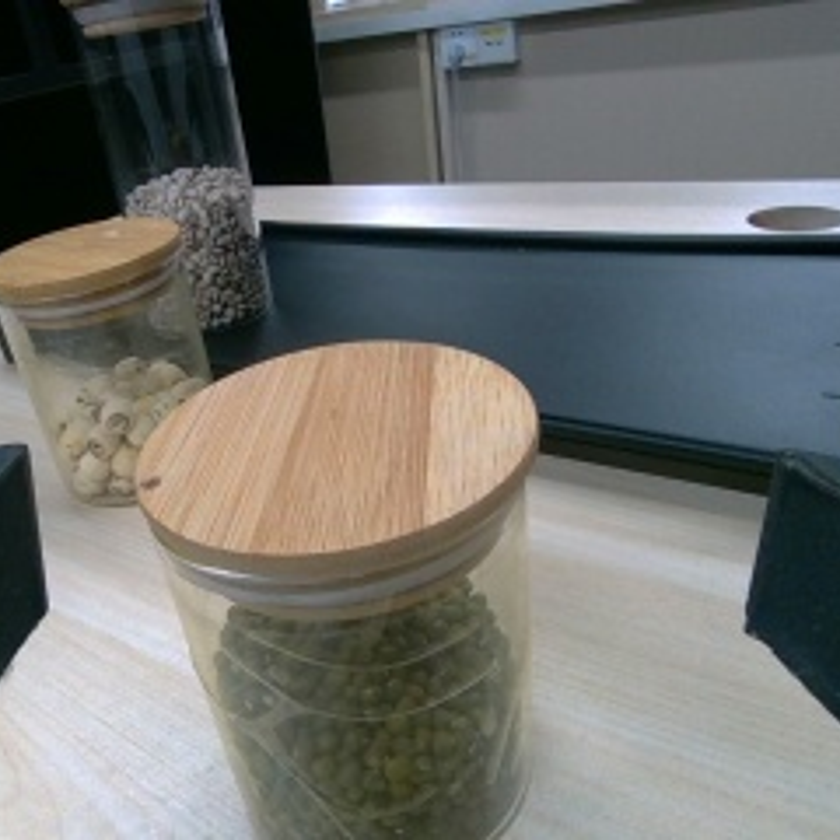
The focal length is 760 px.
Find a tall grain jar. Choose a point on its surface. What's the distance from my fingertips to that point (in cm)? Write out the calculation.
Where the fingertips would meet: pixel (381, 465), depth ≈ 11.2 cm
Tall grain jar: pixel (183, 173), depth ≈ 36.8 cm
Forward = object depth - fingertip depth = 36.8 - 11.2 = 25.6 cm
Right of the fingertips ≈ -7.5 cm
Down from the fingertips ≈ -12.6 cm
Total distance = √(forward² + right² + down²) = √(25.6² + (-7.5)² + (-12.6)²) = 29.5 cm
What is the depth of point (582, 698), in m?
0.187
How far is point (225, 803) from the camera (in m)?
0.179
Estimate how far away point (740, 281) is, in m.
0.373
